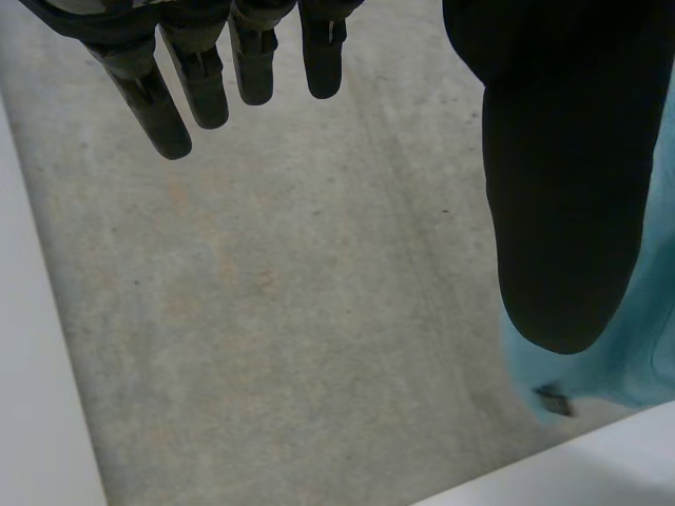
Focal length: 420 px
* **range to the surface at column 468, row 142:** 72.4 cm
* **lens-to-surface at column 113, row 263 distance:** 65.5 cm
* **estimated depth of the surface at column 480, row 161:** 72.4 cm
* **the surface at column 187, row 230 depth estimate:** 66.9 cm
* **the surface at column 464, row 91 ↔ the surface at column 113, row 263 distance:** 66.3 cm
